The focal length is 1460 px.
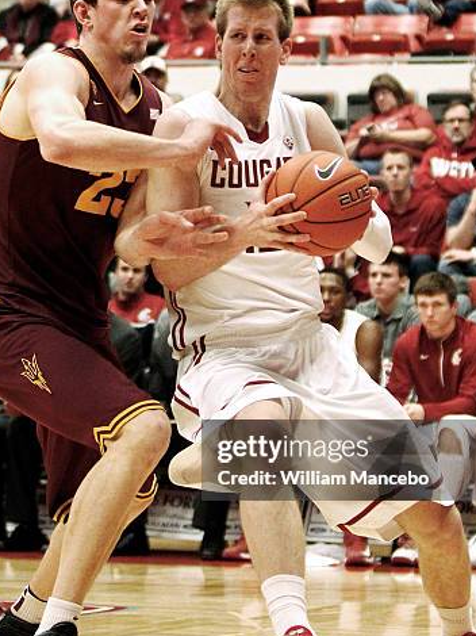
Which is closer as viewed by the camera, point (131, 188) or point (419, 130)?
point (131, 188)

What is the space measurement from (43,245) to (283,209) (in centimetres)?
83

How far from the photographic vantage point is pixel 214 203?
13.3ft

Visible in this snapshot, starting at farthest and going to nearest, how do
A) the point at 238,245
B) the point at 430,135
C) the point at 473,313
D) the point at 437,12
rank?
the point at 437,12 → the point at 430,135 → the point at 473,313 → the point at 238,245

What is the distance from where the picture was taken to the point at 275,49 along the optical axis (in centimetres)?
402

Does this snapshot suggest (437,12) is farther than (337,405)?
Yes

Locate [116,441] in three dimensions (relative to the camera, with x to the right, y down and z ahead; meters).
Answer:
(-0.31, 0.32, 3.78)

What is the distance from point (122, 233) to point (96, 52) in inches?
22.1

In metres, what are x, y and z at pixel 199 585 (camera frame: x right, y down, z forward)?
(-0.19, 1.31, 7.15)

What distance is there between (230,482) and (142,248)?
0.67 meters

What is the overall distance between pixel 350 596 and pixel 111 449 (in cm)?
311

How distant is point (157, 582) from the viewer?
285 inches

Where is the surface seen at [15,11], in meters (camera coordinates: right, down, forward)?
(-2.12, -2.92, 13.93)

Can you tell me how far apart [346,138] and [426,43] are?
1.72 metres

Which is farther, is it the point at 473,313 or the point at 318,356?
the point at 473,313

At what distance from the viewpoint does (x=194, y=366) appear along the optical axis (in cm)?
403

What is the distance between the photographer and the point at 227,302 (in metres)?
4.02

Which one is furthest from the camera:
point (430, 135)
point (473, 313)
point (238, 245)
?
point (430, 135)

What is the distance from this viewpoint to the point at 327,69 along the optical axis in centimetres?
1231

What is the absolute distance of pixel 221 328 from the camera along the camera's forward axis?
4.01 m

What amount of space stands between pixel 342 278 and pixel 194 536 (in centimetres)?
202

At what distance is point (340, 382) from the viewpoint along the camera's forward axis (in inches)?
158

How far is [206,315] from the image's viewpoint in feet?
13.3
